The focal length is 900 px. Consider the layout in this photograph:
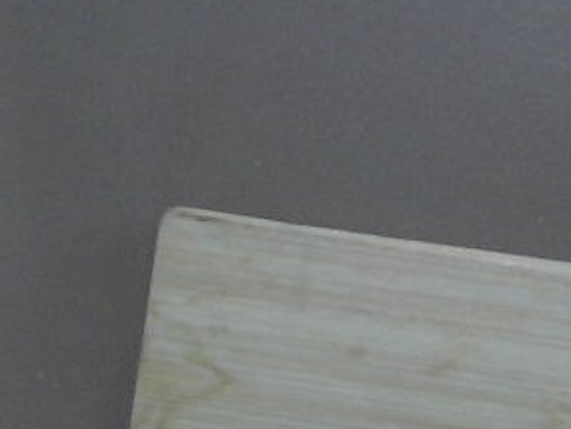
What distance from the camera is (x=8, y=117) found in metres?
0.22

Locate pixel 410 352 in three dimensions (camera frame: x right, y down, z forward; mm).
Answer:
(26, 29, 186)

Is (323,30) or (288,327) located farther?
(323,30)

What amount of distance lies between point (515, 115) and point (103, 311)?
10.6cm

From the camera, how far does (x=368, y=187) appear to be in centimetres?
20.8

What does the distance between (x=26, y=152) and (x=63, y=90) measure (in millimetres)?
17

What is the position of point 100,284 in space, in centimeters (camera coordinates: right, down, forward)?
(-4.3, 1.6, 21.5)

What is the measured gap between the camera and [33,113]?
219 mm

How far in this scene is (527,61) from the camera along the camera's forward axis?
20.5 centimetres

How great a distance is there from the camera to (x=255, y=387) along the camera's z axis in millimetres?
190

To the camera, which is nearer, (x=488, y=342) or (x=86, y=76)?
(x=488, y=342)

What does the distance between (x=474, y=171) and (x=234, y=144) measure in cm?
5.6

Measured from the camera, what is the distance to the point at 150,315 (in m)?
0.19

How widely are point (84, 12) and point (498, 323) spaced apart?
0.12 metres

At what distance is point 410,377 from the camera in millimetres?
186

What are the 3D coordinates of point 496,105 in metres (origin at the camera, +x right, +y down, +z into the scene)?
(0.049, -0.025, 0.205)

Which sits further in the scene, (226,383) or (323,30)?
(323,30)

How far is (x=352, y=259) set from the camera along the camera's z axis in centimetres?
18.9

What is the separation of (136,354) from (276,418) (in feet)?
0.14

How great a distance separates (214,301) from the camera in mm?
192

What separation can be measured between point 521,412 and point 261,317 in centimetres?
5.8
